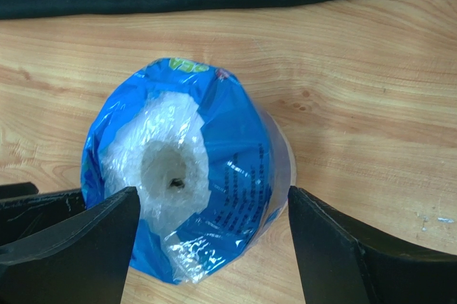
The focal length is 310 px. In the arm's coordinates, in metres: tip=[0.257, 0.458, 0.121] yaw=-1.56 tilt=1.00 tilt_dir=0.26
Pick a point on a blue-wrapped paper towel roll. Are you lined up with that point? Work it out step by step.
Blue-wrapped paper towel roll: pixel (184, 143)
Where the gripper would land if it went straight down: (212, 195)
Gap right in the image ≈ -0.008 m
Gap up in the image ≈ 0.025 m
Image right, in the arm's axes = (cos(yaw), sin(yaw)) = (cos(-1.56), sin(-1.56)) = (0.011, -1.000)
Image up, in the arm's axes = (-sin(yaw), cos(yaw)) = (1.000, 0.011)
Move = gap right · image right + gap up · image up = -0.008 · (0.011, -1.000) + 0.025 · (1.000, 0.011) = (0.025, 0.008) m
New position = tip + move = (0.257, 0.458) + (0.025, 0.008) = (0.282, 0.466) m
Distance to move = √(0.025² + 0.008²) = 0.026 m
Lined up (within 0.02 m)? 0.026 ≥ 0.02, so no
